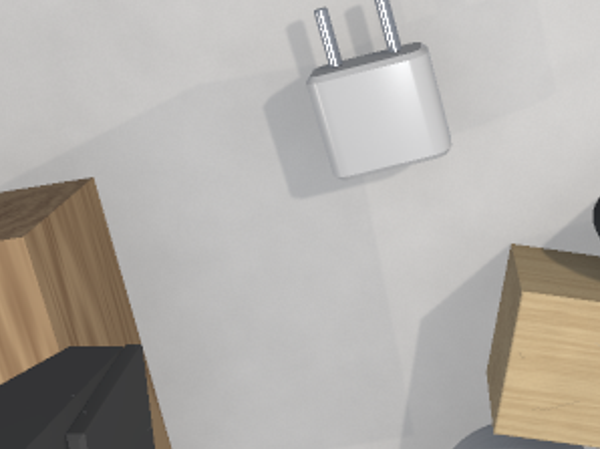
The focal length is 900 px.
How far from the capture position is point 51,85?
0.306m

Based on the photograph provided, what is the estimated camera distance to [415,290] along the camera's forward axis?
31.5cm

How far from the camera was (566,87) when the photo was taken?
0.926ft

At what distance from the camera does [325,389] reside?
33.3 cm

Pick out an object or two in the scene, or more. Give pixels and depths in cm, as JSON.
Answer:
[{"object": "plug", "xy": [377, 103], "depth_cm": 27.0}]

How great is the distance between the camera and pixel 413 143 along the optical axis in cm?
27.3
